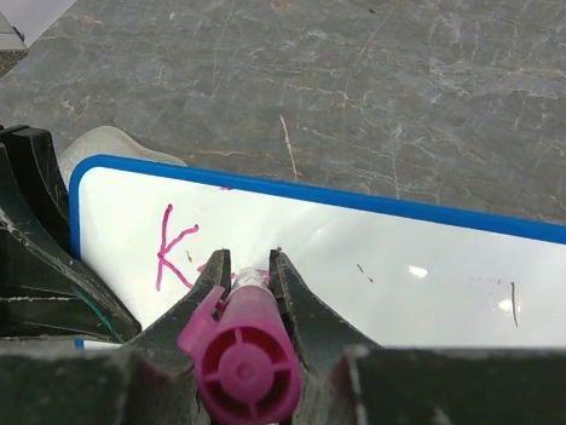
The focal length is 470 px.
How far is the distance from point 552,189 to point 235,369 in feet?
1.079

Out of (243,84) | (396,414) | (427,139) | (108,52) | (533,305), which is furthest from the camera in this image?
(108,52)

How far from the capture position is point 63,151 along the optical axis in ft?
1.477

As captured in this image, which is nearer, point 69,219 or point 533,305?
point 533,305

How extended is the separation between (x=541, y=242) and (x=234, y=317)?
0.456 ft

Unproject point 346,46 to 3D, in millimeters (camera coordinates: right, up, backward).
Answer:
(58, 151, -432)

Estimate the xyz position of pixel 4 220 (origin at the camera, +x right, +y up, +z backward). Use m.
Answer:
(-0.131, -0.004, -0.215)

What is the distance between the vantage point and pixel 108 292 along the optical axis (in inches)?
9.52

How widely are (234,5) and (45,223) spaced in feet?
1.115

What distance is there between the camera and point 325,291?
0.678ft

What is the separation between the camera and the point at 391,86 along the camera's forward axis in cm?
40.2

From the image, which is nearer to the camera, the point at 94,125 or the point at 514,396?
the point at 514,396

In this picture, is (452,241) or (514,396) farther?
(452,241)

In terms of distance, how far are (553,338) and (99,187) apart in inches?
8.14

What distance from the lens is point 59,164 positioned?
436mm

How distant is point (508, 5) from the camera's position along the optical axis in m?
0.409

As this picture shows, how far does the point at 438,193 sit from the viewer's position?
0.352 meters

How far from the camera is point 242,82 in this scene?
0.443 metres

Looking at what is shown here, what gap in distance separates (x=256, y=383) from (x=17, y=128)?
23.6 cm

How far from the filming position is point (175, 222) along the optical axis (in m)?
0.222

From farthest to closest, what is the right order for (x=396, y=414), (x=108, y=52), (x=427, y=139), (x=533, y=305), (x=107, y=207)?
1. (x=108, y=52)
2. (x=427, y=139)
3. (x=107, y=207)
4. (x=533, y=305)
5. (x=396, y=414)

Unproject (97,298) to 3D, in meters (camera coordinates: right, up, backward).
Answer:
(-0.095, -0.044, -0.237)

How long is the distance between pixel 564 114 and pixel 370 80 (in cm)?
14.8
